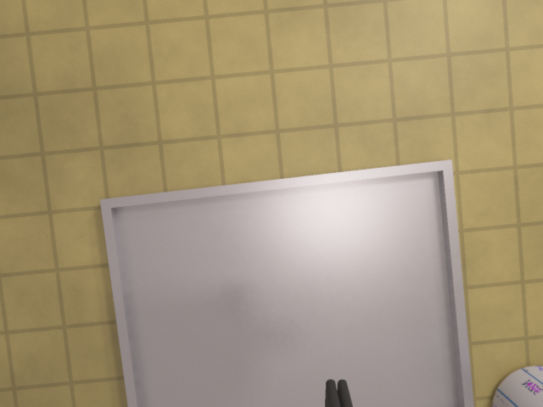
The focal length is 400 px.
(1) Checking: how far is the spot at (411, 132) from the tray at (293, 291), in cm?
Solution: Close to 17.0 cm.
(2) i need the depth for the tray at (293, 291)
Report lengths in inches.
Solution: It's roughly 13.4 in from the lens.
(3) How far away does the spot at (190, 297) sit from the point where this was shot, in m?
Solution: It's 0.341 m away.
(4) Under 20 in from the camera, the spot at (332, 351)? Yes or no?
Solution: yes
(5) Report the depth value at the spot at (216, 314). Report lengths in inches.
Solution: I'd estimate 13.5 in.
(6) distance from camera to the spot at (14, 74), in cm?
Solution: 33.3 cm, roughly.
